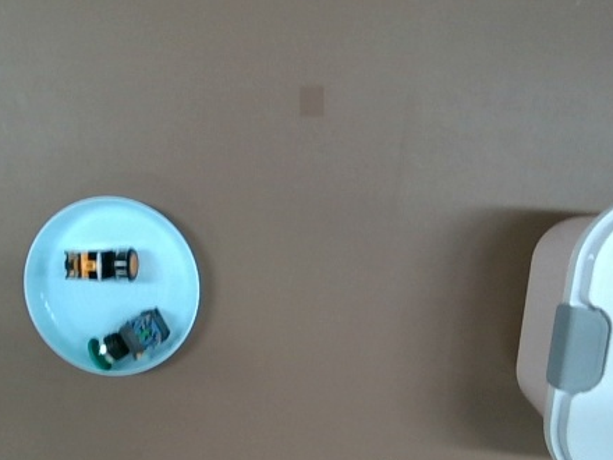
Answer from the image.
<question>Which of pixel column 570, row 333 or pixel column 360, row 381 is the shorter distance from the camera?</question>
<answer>pixel column 570, row 333</answer>
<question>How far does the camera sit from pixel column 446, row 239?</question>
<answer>around 557 millimeters</answer>
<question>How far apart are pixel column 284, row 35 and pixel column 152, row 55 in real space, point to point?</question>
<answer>around 133 millimeters</answer>
